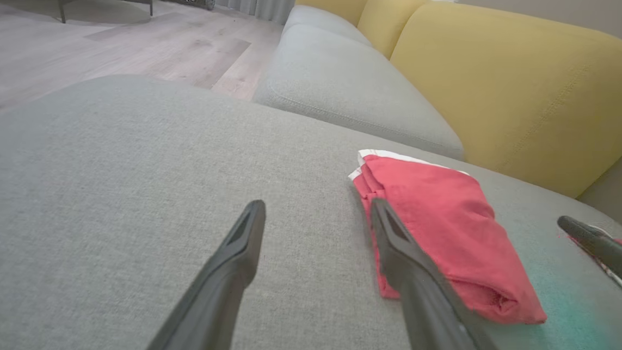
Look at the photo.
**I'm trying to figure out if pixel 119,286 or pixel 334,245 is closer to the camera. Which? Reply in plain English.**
Closer: pixel 119,286

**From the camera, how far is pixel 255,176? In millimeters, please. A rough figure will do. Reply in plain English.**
Pixel 255,176 sits about 268 millimetres away.

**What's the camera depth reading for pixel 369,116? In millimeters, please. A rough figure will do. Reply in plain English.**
It's about 621 millimetres away.

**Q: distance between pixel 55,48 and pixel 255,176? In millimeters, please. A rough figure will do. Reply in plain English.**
The distance is about 1527 millimetres.

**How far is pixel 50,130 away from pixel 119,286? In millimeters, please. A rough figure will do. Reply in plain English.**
~199 millimetres

